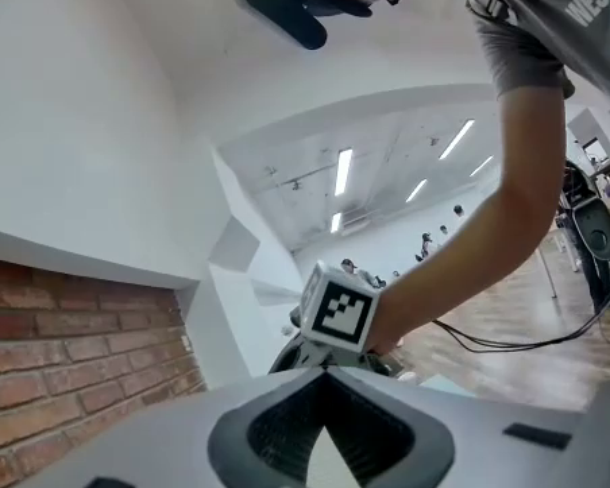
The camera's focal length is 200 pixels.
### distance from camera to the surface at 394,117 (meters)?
About 2.77 m

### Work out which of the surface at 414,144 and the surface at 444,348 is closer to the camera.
The surface at 444,348

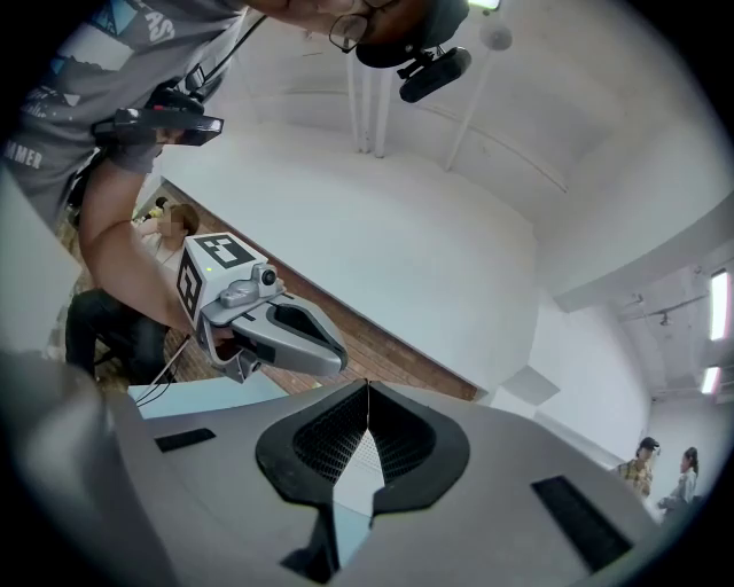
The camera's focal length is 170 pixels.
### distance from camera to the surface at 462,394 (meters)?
About 0.98 m

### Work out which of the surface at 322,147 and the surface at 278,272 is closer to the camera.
The surface at 278,272

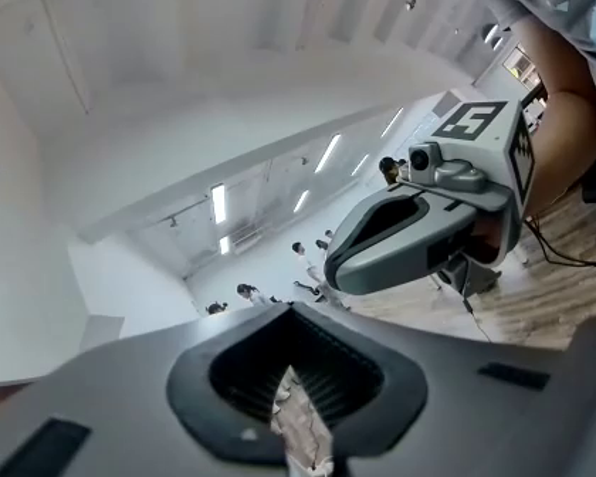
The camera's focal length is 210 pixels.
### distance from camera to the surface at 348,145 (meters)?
About 4.89 m

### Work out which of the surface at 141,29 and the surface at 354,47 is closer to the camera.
The surface at 141,29

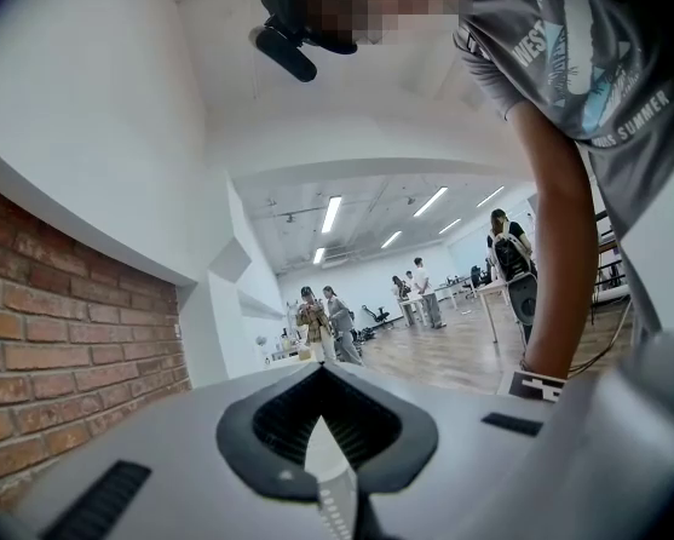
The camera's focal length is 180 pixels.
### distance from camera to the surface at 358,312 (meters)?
About 5.25 m

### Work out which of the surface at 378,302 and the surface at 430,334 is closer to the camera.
The surface at 430,334

